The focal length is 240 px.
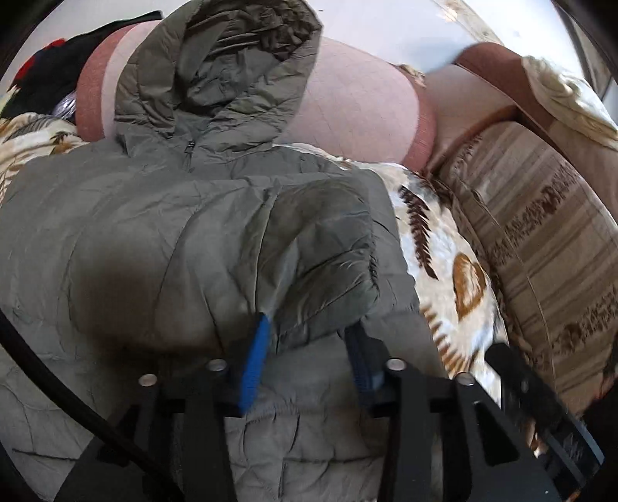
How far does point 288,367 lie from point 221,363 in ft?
0.357

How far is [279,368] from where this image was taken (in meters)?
0.168

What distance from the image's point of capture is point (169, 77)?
192mm

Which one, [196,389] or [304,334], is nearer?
[196,389]

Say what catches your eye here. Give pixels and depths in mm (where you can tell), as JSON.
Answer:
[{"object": "grey-green quilted hooded jacket", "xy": [146, 216]}, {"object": "leaf-patterned blanket", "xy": [444, 250], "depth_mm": 381}]

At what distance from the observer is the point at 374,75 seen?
0.371 m

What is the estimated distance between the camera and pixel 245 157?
0.940 ft

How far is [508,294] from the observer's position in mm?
370

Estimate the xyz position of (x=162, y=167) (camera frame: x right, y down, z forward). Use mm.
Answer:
(-173, -108, 231)

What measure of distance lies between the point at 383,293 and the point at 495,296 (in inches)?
14.06

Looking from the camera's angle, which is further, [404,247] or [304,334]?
[404,247]

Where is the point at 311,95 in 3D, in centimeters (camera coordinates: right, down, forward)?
(0.7, -28.3, 34.4)

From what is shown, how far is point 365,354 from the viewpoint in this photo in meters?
0.081

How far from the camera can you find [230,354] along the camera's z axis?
8.0cm

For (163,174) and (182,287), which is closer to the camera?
(182,287)

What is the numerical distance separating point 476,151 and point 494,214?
0.552 feet

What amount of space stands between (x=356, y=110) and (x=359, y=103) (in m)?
0.017

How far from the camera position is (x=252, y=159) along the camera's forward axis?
0.290 metres
